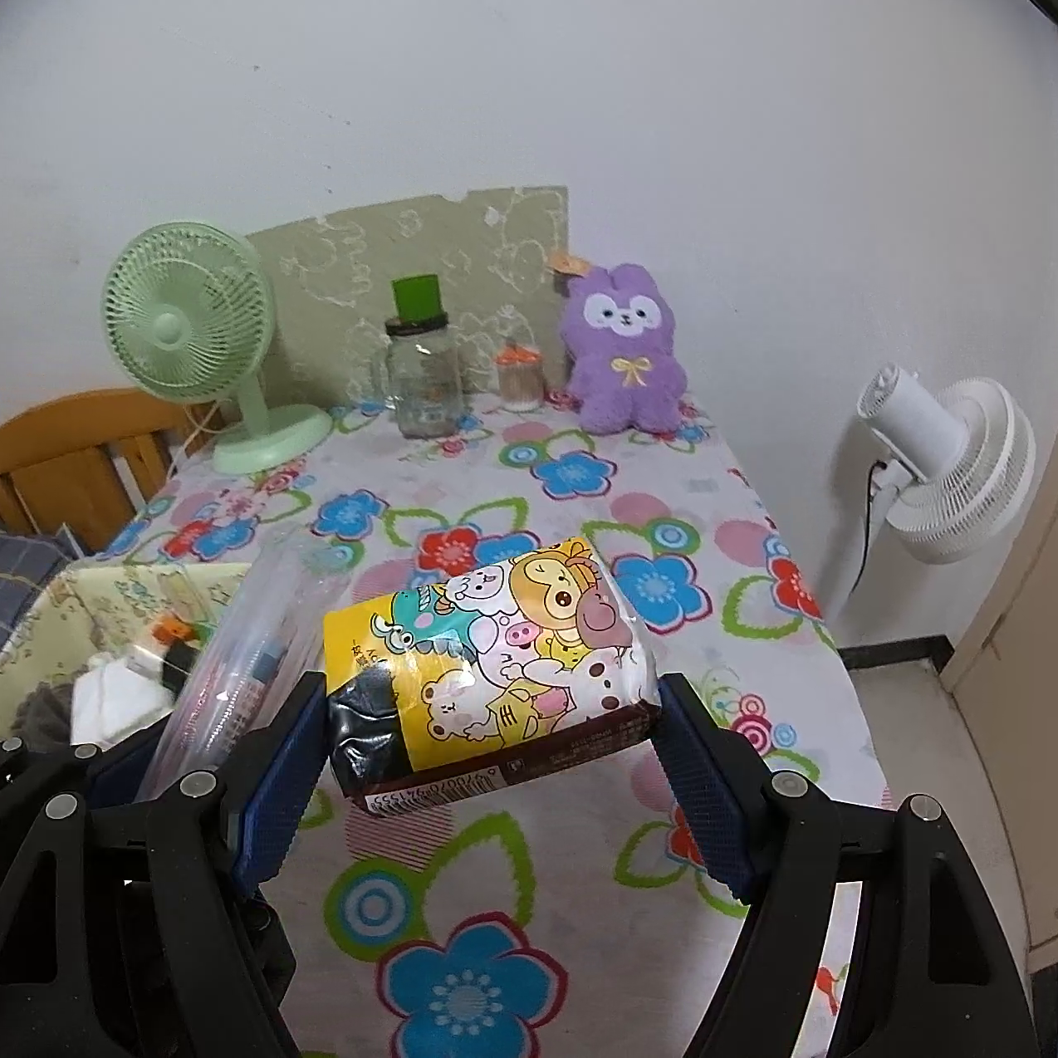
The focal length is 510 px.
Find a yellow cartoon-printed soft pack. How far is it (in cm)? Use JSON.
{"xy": [513, 669], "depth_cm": 10.7}
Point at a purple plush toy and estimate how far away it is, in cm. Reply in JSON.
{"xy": [629, 377], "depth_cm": 52.5}
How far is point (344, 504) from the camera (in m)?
0.493
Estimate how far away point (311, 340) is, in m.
0.660
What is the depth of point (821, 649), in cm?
29.5
